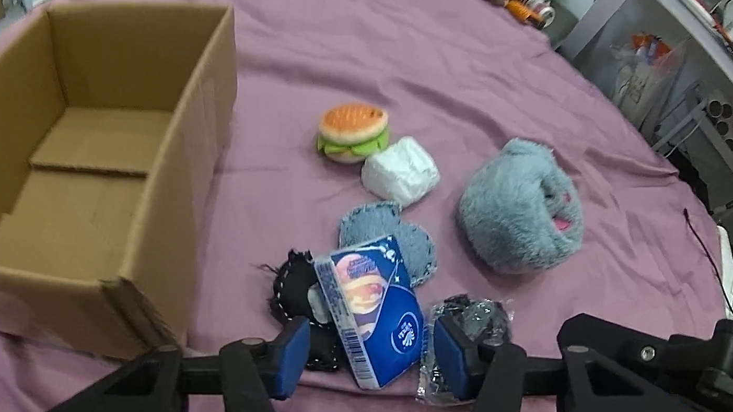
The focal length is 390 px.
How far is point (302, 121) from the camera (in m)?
0.28
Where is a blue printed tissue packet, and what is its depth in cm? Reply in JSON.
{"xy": [373, 309], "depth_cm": 18.0}
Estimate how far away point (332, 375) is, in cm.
18.5
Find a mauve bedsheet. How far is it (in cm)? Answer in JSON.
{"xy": [326, 40], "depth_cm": 33.4}
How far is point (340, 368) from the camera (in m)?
0.19
